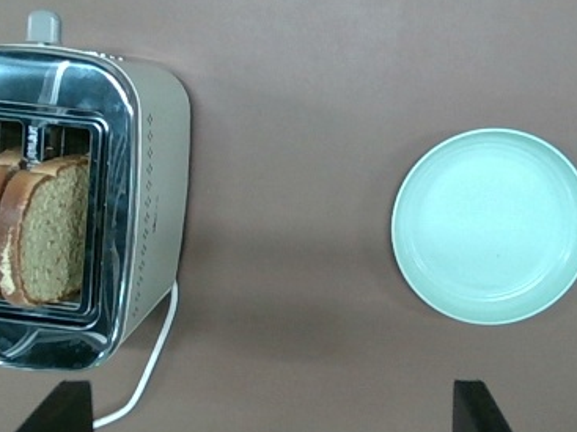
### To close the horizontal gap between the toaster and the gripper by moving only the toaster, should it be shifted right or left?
Right.

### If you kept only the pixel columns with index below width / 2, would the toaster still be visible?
Yes.

